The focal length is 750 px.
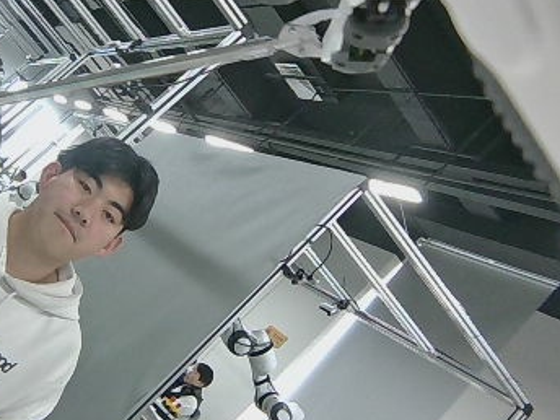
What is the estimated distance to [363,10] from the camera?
0.179 meters

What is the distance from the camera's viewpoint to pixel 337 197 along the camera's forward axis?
249.8 cm

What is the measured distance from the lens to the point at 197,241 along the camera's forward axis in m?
2.815

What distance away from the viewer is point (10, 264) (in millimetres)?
1323

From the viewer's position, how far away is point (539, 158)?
3.74 inches

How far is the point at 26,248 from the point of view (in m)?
1.323

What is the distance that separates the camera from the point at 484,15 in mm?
86

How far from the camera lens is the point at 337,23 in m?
0.198

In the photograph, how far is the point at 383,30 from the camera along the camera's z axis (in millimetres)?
183

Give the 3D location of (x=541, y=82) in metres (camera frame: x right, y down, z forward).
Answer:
(0.029, -0.014, 0.085)
